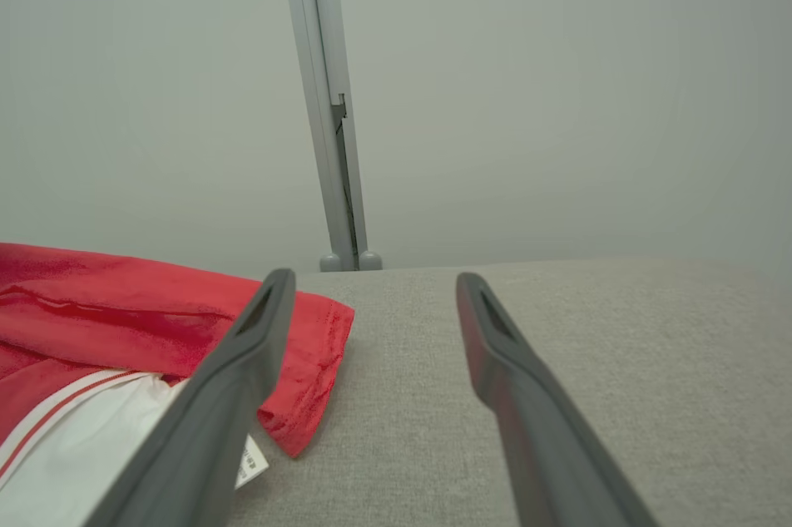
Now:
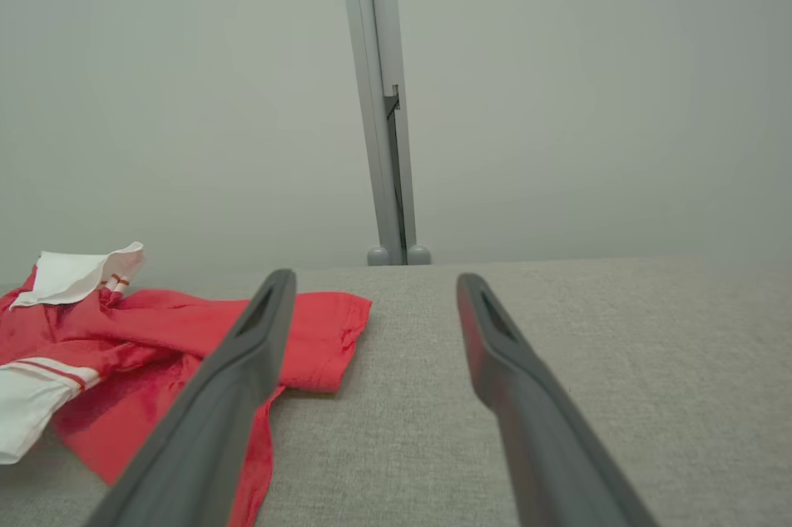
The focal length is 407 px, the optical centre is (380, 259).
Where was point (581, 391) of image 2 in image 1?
hidden
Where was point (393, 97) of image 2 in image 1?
[340, 106]
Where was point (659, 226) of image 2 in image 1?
[595, 230]
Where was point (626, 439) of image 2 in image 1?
hidden
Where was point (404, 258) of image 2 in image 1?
[356, 264]
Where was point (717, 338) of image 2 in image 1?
[629, 335]
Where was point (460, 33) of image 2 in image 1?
[403, 44]
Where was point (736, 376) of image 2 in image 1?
[642, 371]
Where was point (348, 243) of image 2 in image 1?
[299, 249]
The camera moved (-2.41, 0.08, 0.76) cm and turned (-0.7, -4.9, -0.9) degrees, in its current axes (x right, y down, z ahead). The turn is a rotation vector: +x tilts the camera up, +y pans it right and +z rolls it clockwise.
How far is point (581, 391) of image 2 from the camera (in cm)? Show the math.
In image 1: hidden, so can't triangulate
Estimated depth ≈ 23.3 cm
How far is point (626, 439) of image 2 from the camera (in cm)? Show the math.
In image 1: hidden, so can't triangulate
Estimated depth ≈ 20.2 cm
